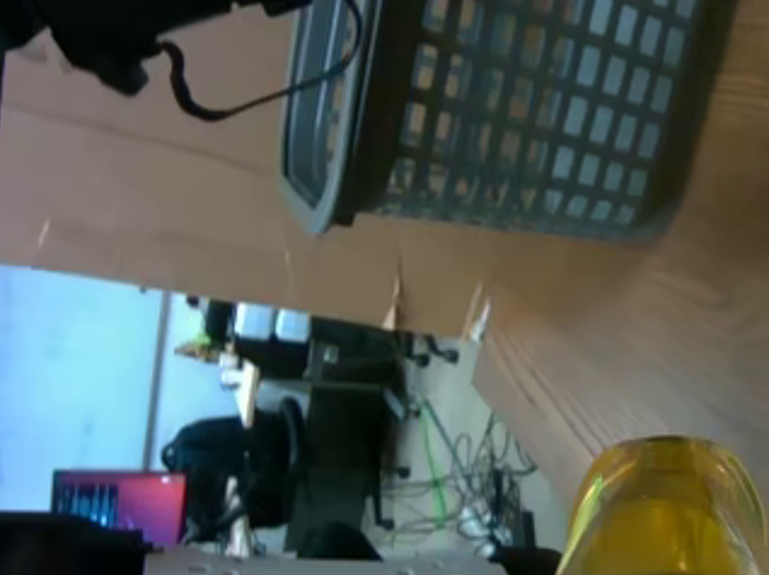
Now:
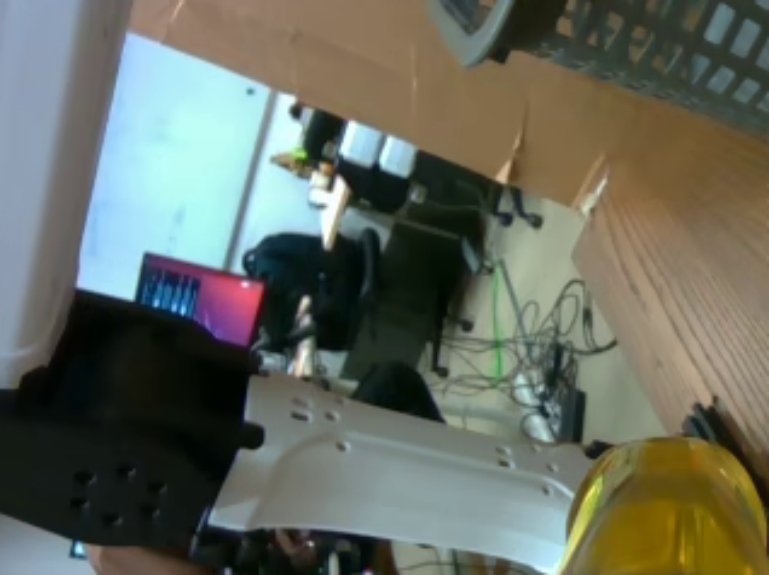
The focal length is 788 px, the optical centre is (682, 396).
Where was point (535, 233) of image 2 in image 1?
[454, 367]
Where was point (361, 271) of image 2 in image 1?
[286, 441]
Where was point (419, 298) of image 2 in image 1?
[350, 455]
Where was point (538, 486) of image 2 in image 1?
out of view
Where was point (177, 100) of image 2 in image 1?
[69, 316]
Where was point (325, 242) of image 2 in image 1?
[244, 421]
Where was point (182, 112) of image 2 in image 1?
[76, 324]
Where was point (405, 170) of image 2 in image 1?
[302, 335]
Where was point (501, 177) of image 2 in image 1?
[389, 324]
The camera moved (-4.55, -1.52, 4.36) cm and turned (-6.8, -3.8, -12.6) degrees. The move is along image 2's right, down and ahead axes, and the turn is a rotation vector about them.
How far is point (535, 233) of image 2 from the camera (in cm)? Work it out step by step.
Match in image 1: (454, 367)
Lens distortion: small
Corrected for the turn = (454, 367) rotated by (6.8, 3.8, 12.6) degrees = (528, 231)
Disparity in x = 528 − 535 = -7 px, too small to triangulate
Estimated depth ≈ 333.0 cm
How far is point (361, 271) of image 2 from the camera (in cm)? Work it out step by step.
Match in image 1: (286, 441)
Lens distortion: small
Corrected for the turn = (286, 441) rotated by (6.8, 3.8, 12.6) degrees = (357, 268)
Disparity in x = 357 − 361 = -4 px, too small to triangulate
Estimated depth ≈ 354.3 cm
